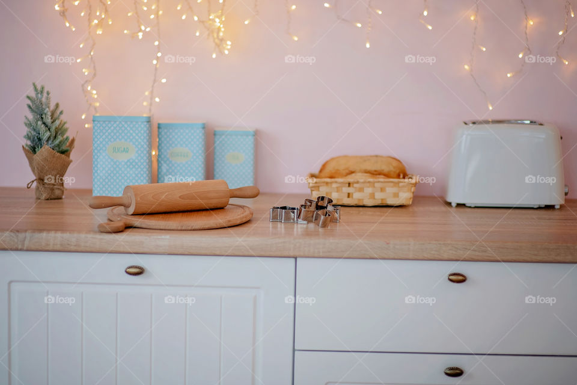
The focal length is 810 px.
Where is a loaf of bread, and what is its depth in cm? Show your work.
Position in the image: (362, 167)
Opposite edges: (320, 168), (404, 167)
Apparent size = √((404 − 320)² + (168 − 167)²) = 84 px
Real size ≈ 22.2 cm
Distance from the camera = focal length × real size ÷ apparent size = 810 × 22.2 ÷ 84 = 214.1 cm
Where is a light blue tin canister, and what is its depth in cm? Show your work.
Position in the image: (120, 153)
Opposite edges: (112, 195), (127, 116)
Apparent size = √((127 − 112)² + (195 − 116)²) = 80 px
Real size ≈ 20.6 cm
Distance from the camera = focal length × real size ÷ apparent size = 810 × 20.6 ÷ 80 = 208.6 cm
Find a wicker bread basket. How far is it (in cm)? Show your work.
Position in the image: (364, 190)
Opposite edges: (309, 187), (413, 192)
Apparent size = √((413 − 309)² + (192 − 187)²) = 104 px
Real size ≈ 25.9 cm
Distance from the camera = focal length × real size ÷ apparent size = 810 × 25.9 ÷ 104 = 201.7 cm
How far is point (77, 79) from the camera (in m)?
2.21
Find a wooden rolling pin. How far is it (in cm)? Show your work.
Position in the image: (175, 197)
Opposite edges: (88, 204), (259, 191)
Apparent size = √((259 − 88)² + (204 − 191)²) = 171 px
Real size ≈ 38.7 cm
Distance from the camera = focal length × real size ÷ apparent size = 810 × 38.7 ÷ 171 = 183.3 cm
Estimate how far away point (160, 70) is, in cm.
220.4
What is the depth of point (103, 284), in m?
1.71
